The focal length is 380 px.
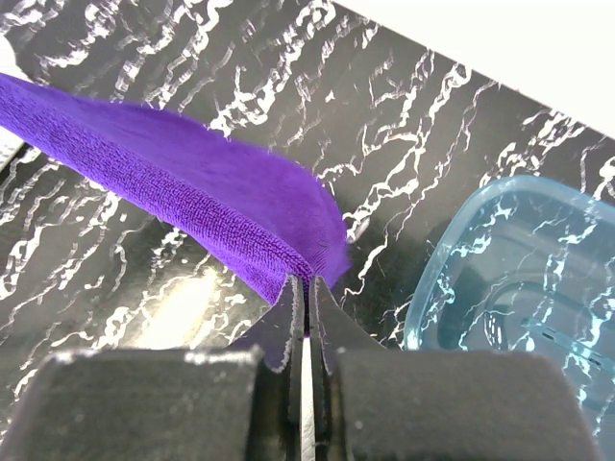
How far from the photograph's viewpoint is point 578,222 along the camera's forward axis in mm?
440

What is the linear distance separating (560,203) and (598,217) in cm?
3.8

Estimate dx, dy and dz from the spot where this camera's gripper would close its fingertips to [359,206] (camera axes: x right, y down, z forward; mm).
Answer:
(61, -54, 313)

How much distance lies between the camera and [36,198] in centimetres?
49.4

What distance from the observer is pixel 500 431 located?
1.15 inches

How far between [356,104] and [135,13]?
0.355m

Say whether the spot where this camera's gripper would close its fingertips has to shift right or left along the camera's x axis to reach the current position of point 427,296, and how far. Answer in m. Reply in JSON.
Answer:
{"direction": "right", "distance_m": 0.135}

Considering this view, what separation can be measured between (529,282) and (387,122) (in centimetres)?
25.7

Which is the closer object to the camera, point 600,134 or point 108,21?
point 600,134

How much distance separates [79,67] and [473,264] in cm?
59.7

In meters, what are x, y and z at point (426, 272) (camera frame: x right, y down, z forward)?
(0.133, 0.044, 0.437)

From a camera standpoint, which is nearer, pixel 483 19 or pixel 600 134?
pixel 483 19

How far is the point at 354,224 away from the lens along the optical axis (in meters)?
0.458

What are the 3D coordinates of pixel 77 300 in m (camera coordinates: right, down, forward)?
(-0.290, 0.081, 0.462)

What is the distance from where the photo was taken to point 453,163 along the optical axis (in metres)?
0.465

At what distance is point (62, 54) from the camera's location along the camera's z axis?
21.23 inches

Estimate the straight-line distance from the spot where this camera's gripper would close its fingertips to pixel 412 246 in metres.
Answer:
0.322

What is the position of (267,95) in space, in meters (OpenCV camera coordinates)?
(-0.059, -0.186, 0.503)

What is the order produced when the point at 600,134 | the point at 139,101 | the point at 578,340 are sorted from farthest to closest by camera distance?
the point at 139,101 → the point at 600,134 → the point at 578,340

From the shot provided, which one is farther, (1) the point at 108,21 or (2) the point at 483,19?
(1) the point at 108,21

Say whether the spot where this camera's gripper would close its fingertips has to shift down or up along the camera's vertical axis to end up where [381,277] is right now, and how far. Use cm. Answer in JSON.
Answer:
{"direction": "down", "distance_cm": 3.0}

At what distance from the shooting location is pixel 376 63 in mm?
502

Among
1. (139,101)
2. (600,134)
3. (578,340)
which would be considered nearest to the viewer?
(578,340)

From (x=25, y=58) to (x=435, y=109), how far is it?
0.588m

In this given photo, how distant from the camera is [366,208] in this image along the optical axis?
46.1cm

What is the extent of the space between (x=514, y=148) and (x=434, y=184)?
11.1 cm

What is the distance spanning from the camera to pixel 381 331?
0.429 metres
